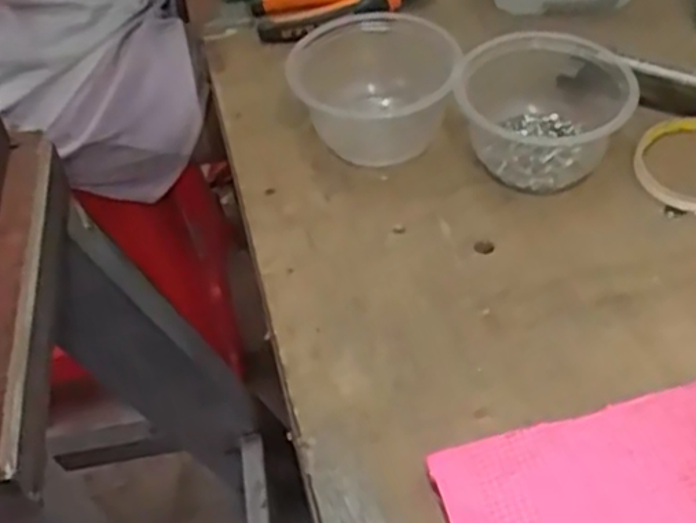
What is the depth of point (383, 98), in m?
0.572
